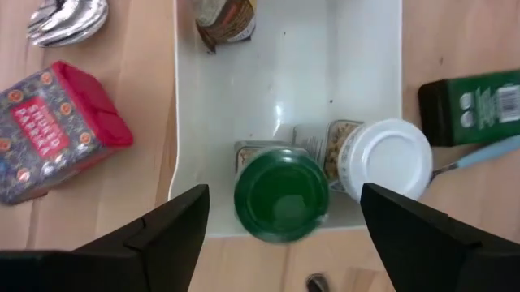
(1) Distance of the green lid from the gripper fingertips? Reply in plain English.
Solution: 0.3 inches, roughly.
